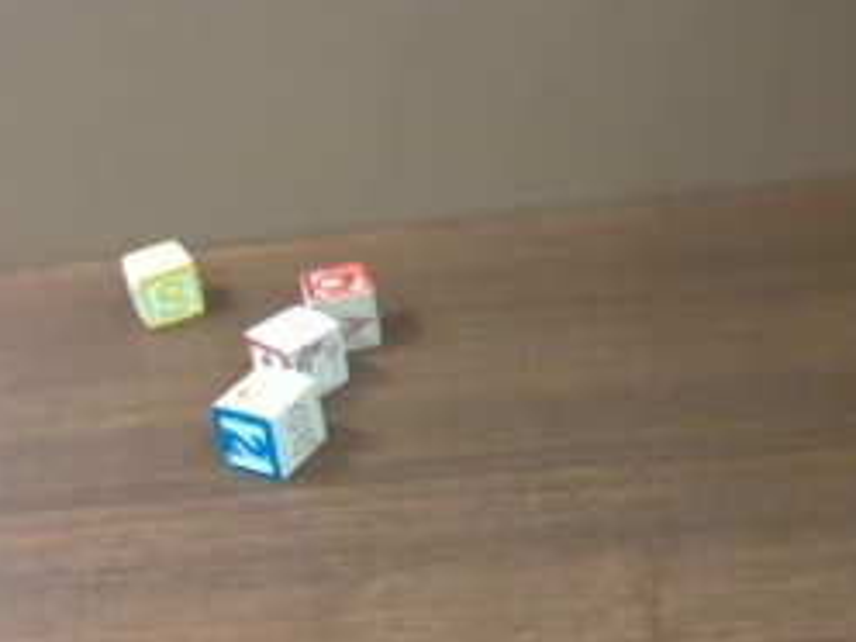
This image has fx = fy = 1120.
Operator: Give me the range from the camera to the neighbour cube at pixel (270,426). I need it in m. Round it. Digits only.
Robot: 0.43
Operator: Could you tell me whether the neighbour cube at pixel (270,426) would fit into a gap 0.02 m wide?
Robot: no
